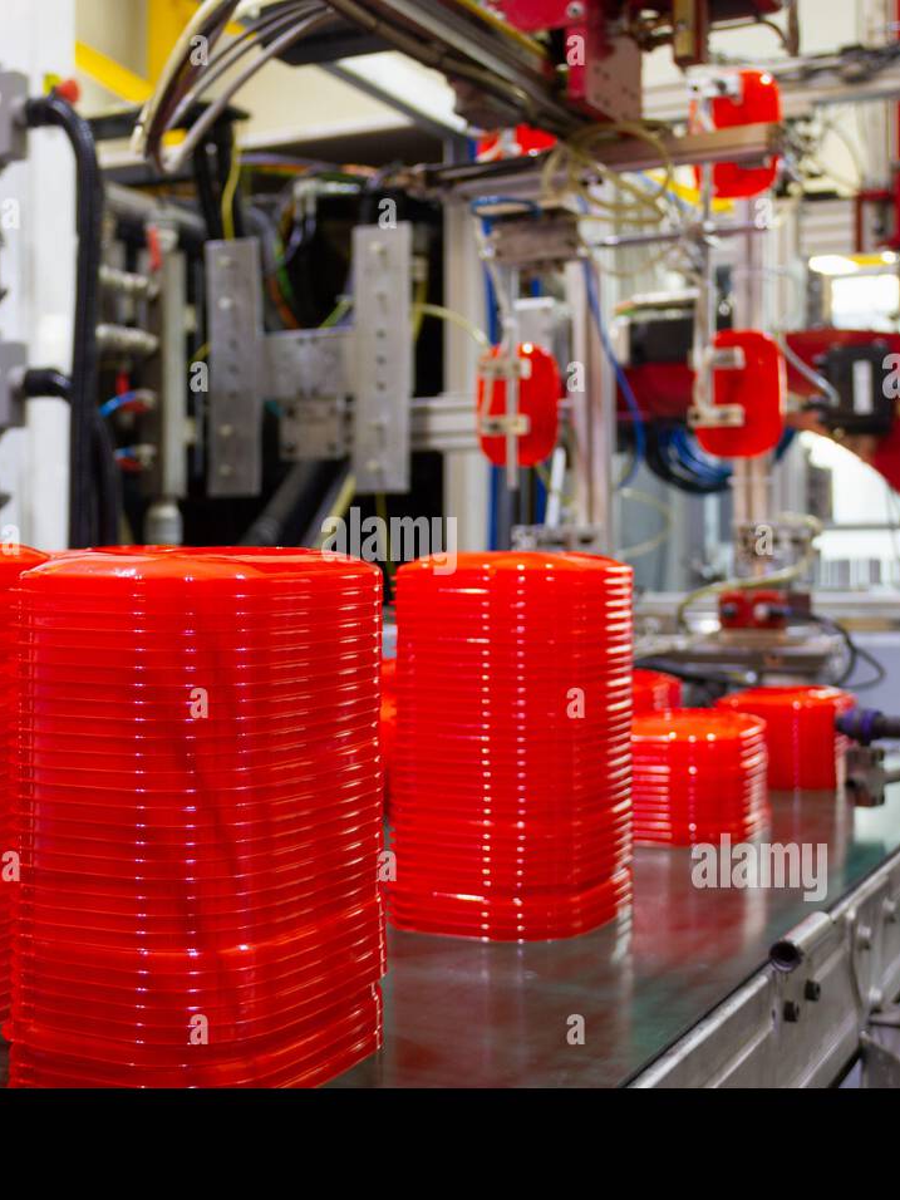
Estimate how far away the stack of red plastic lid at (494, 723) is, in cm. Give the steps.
Edge pixels: (513, 551), (508, 940)
Physical size: about 33.0 cm
Size in pixels = sqrt((513 - 508)^2 + (940 - 551)^2) = 389 px
Focal length: about 1330 px
Depth = focal length * physical size / size in pixels = 1330 * 33.0 / 389 = 112.8 cm
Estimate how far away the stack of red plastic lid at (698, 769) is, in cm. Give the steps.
Edge pixels: (698, 708), (698, 845)
Physical size: about 15.4 cm
Size in pixels = 845 - 708 = 137 px
Depth = focal length * physical size / size in pixels = 1330 * 15.4 / 137 = 149.5 cm
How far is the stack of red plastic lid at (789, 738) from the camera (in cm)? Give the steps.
Edge pixels: (716, 705), (853, 705)
Physical size: about 19.9 cm
Size in pixels = 853 - 716 = 137 px
Depth = focal length * physical size / size in pixels = 1330 * 19.9 / 137 = 193.2 cm
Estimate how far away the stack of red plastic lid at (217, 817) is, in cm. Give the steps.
Edge pixels: (193, 549), (193, 1088)
Physical size: about 29.0 cm
Size in pixels = 1088 - 549 = 539 px
Depth = focal length * physical size / size in pixels = 1330 * 29.0 / 539 = 71.6 cm
